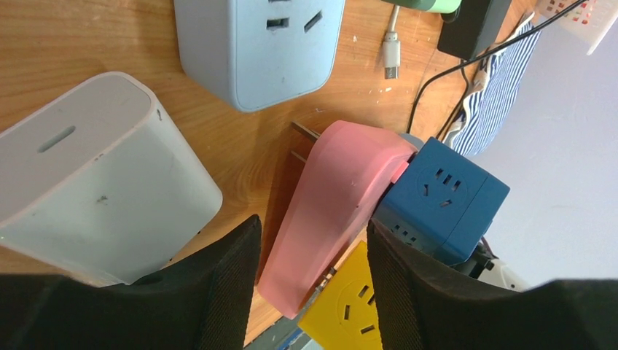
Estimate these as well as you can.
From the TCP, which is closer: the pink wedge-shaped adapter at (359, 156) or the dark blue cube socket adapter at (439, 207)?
The pink wedge-shaped adapter

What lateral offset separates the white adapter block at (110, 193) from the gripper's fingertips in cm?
4 centimeters to the left

